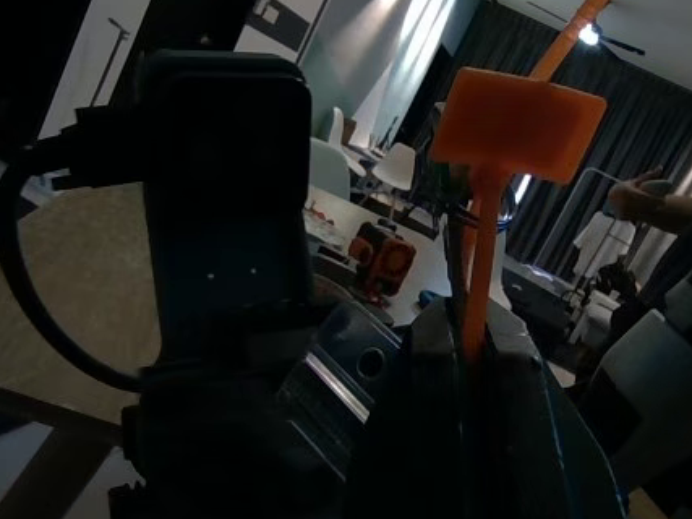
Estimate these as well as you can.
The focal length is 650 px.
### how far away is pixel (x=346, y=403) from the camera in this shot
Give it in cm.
Maybe 11.6 cm.

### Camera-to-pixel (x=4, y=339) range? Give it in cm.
Roughly 42.4 cm.

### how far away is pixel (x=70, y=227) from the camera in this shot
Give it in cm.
Roughly 67.8 cm from the viewpoint.

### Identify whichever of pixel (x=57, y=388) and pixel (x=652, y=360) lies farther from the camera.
Pixel (x=57, y=388) is more distant.

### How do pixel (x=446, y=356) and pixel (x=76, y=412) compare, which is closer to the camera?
Pixel (x=446, y=356), by the look of it.

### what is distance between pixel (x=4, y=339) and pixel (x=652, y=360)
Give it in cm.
It's about 38.2 cm.

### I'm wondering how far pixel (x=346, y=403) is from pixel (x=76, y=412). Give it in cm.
It's about 33.1 cm.

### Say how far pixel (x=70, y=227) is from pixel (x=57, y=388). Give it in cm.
I'd say 30.9 cm.

